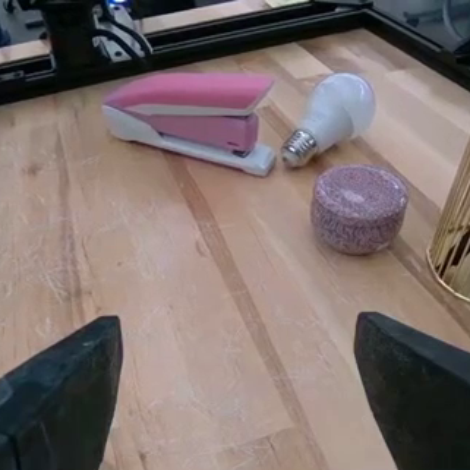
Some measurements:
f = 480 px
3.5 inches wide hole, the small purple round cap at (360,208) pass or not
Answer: yes
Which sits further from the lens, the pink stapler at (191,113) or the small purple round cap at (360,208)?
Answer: The pink stapler, I'd say.
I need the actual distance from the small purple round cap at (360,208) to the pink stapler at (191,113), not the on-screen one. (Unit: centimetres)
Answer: About 16.4 centimetres, straight-line.
